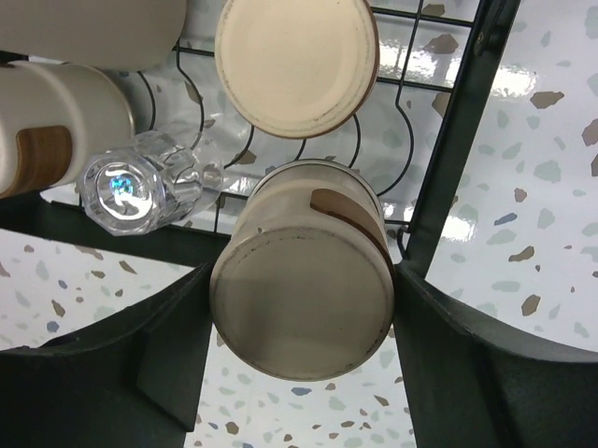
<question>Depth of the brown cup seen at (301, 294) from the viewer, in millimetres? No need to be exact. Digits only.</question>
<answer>123</answer>
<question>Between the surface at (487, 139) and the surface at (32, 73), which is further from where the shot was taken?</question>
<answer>surface at (487, 139)</answer>
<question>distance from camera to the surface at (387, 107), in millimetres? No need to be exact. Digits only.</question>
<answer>247</answer>
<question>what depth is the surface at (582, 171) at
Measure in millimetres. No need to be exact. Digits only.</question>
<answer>251</answer>
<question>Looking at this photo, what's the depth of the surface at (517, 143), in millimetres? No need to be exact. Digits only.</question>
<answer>249</answer>
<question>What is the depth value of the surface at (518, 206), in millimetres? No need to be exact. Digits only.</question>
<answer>265</answer>
